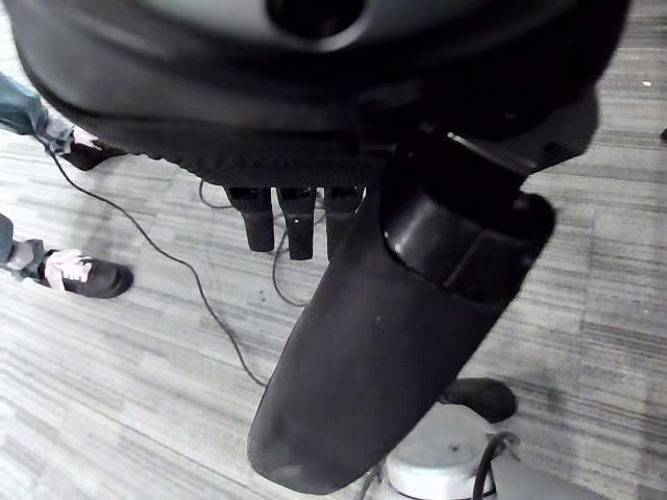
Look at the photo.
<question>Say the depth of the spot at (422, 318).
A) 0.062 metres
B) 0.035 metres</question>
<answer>A</answer>
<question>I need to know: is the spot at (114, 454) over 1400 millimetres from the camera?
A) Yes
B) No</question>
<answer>B</answer>
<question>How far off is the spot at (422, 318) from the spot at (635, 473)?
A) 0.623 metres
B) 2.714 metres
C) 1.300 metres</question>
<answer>A</answer>
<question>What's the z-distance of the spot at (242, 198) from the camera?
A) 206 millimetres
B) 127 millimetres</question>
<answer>B</answer>
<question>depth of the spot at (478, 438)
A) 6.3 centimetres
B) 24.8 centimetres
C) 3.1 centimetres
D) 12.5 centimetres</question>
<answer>B</answer>
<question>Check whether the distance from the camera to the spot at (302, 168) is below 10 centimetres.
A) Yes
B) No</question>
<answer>A</answer>
